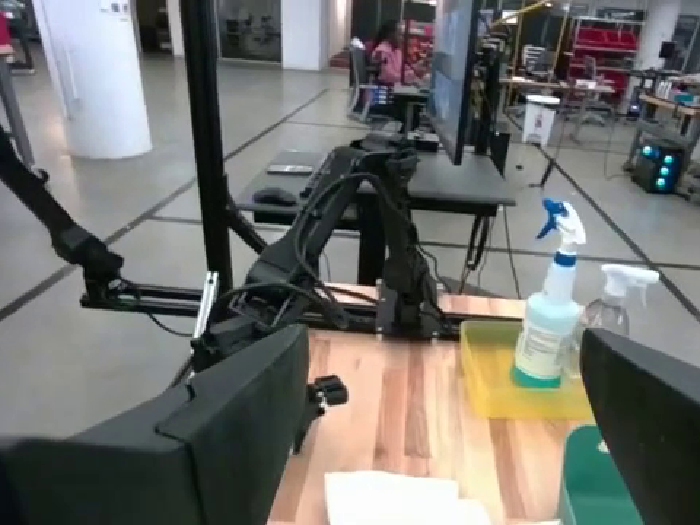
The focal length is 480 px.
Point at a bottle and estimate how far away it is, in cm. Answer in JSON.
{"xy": [604, 314], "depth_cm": 73.5}
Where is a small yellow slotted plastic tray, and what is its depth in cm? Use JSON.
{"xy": [500, 400], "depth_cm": 74.3}
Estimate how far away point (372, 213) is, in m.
1.328
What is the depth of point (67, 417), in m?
1.678
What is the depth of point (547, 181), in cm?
514.5
